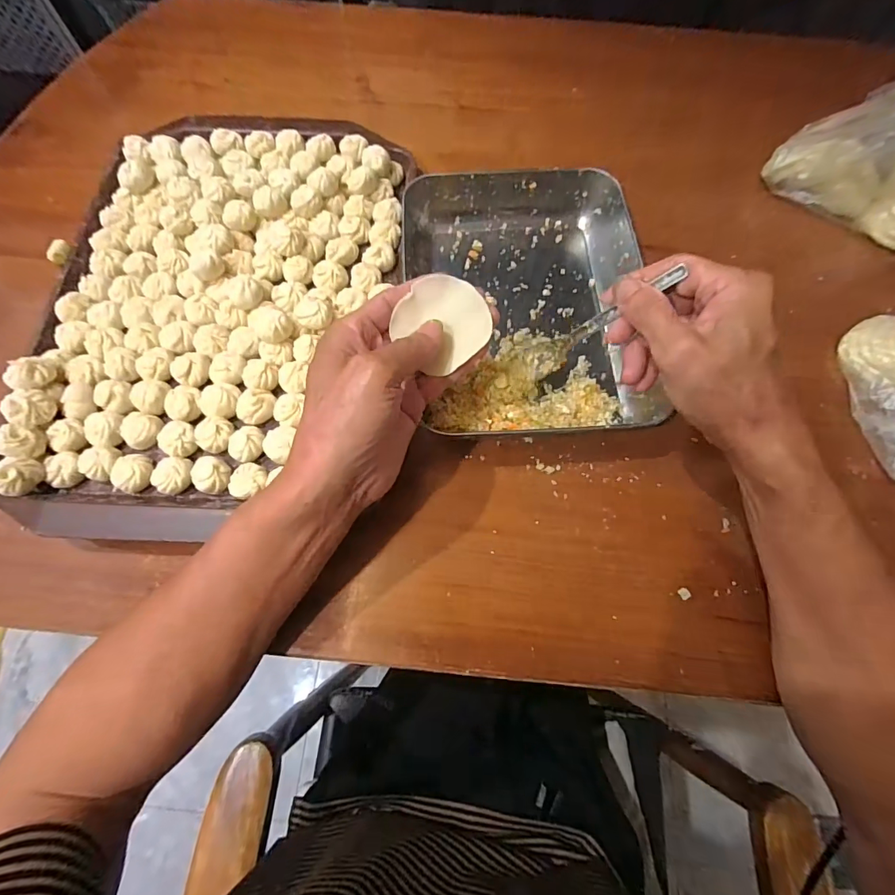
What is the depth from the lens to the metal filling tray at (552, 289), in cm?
37.6
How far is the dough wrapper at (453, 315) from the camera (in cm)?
28.8
